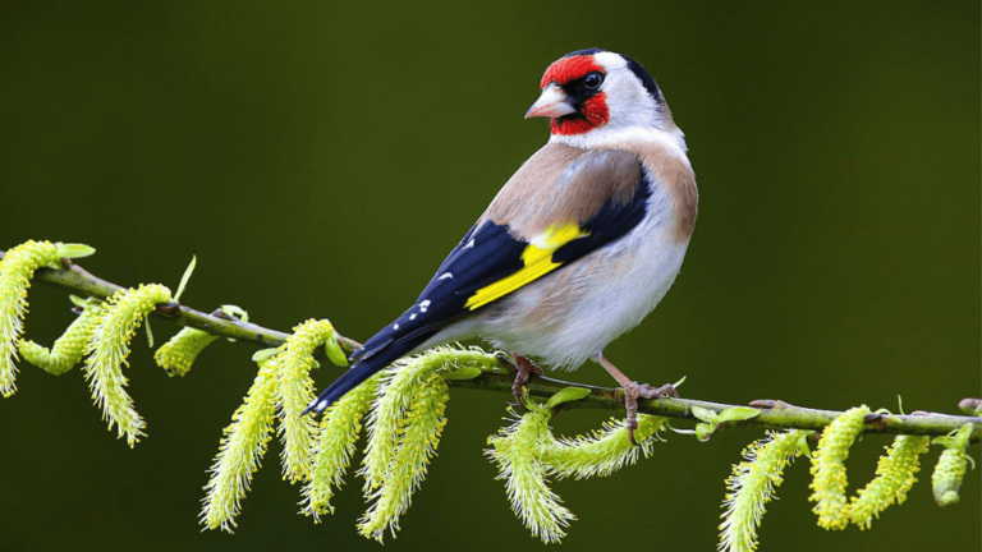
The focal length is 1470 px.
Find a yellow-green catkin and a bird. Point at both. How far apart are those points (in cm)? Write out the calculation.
Yellow-green catkin: pixel (241, 452), depth ≈ 31.4 cm
Bird: pixel (564, 237), depth ≈ 38.8 cm
Difference across the image ≈ 8.8 cm
Depth difference = 38.8 − 31.4 = 7.4 cm
Straight-line distance = √(difference across the image² + depth difference²) = √(8.8² + 7.4²) = 11.5 cm
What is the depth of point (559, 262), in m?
0.385
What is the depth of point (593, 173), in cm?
40.3
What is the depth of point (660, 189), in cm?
40.7
